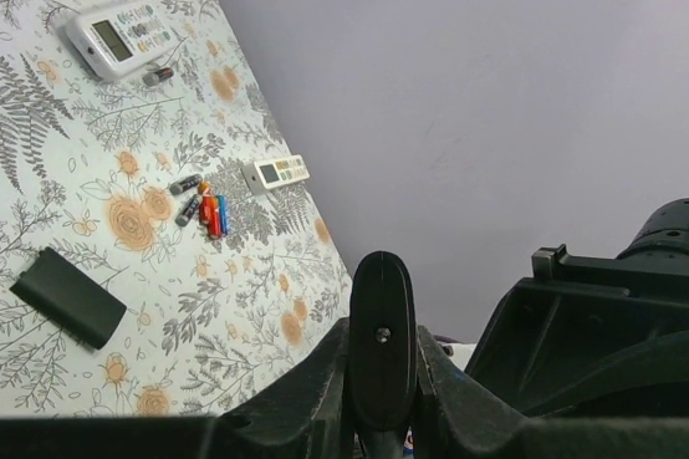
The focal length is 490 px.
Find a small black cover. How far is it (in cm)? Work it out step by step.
Pixel: (54, 286)
Edges: (29, 268), (113, 330)
Size in the image = √((113 − 29)² + (330 − 268)²) = 104 px
True size ≈ 6.0 cm
Distance from the camera = focal length × true size ÷ size in the image = 490 × 6.0 ÷ 104 = 28.3 cm
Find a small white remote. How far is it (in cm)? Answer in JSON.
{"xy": [269, 174], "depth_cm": 58.5}
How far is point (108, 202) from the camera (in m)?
0.36
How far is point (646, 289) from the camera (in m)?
0.20
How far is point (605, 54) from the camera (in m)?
0.65
